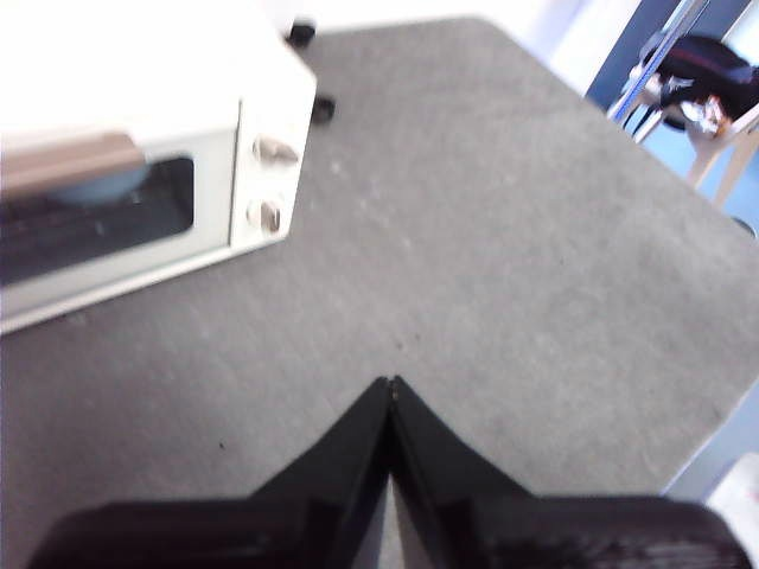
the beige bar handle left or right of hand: left
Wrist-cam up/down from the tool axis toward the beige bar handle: up
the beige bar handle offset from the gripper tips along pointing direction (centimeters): 20.5
